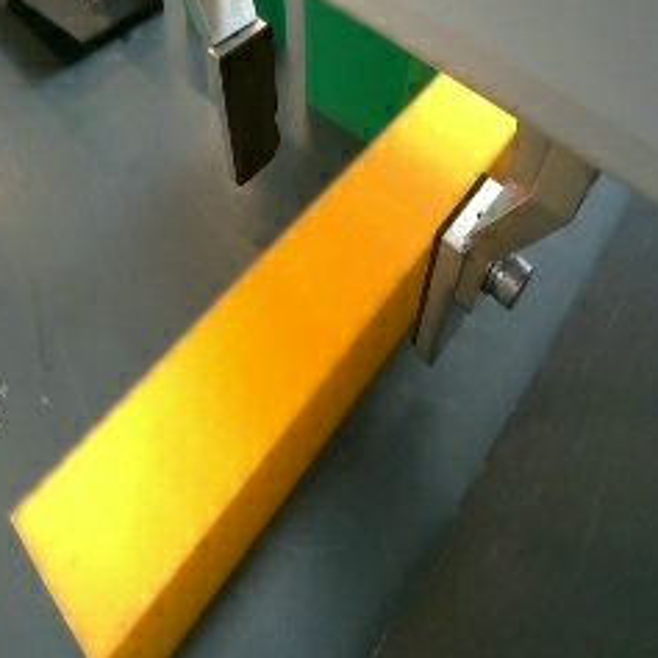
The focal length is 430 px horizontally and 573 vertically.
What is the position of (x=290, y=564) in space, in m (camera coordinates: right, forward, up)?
(-0.012, 0.132, -0.054)

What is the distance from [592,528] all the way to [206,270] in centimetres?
14.8

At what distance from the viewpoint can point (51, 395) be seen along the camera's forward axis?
0.509 feet

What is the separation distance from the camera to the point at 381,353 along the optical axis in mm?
151

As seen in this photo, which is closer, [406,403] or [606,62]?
[606,62]

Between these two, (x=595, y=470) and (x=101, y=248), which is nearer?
(x=595, y=470)

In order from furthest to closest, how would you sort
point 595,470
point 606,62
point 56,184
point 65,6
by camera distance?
point 65,6 > point 56,184 > point 595,470 > point 606,62

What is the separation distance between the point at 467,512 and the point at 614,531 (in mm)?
39

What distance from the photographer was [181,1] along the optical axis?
280mm

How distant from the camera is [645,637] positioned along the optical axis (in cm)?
8.4

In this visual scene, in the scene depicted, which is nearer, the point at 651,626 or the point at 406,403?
the point at 651,626

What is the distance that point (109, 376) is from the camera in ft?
0.52

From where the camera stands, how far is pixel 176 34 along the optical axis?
0.26 m

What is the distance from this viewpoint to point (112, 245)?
7.37 inches

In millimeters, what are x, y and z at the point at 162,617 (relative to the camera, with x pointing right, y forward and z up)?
(-40, 101, -52)

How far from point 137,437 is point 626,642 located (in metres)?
0.11

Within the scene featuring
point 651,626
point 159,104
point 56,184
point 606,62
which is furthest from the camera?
point 159,104

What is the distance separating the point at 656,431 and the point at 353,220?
9.3 cm

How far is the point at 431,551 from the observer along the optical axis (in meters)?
0.14

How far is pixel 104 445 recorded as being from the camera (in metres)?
0.11

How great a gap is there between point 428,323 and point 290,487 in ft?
0.19

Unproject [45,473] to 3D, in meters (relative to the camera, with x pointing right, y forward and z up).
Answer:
(-0.096, 0.143, -0.037)

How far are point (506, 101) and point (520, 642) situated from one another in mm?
86
